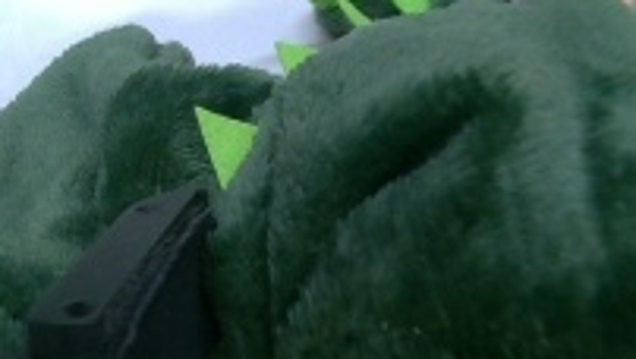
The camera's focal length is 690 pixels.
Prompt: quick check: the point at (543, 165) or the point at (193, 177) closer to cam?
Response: the point at (543, 165)

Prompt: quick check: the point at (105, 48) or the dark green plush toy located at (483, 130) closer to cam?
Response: the dark green plush toy located at (483, 130)

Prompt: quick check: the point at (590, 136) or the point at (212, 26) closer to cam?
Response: the point at (590, 136)

